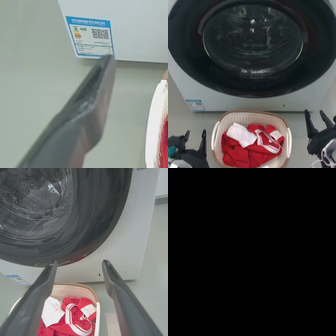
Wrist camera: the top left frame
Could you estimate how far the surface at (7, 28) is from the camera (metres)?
0.671

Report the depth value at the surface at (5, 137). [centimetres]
54.5

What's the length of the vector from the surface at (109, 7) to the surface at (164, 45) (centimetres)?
12.6

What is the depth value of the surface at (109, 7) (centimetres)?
41.7

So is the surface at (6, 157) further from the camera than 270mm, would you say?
yep

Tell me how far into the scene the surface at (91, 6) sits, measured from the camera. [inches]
16.7

